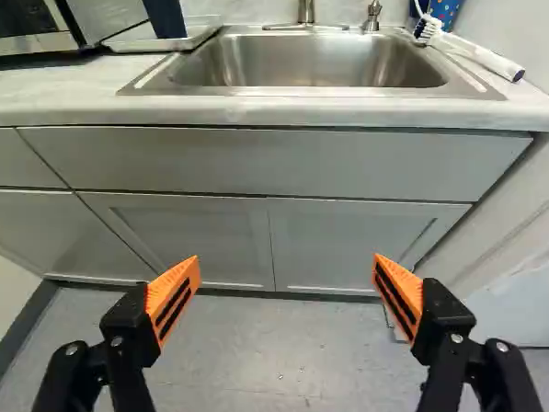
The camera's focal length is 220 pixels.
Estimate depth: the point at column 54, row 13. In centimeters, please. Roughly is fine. 43 cm.
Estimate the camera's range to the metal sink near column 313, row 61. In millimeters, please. 680 mm.
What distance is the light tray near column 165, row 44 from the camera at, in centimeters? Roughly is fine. 52 cm.
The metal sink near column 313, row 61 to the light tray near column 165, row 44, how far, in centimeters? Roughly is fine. 41 cm.
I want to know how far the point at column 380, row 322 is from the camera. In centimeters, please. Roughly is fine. 90 cm.
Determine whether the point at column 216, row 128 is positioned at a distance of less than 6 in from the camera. No.
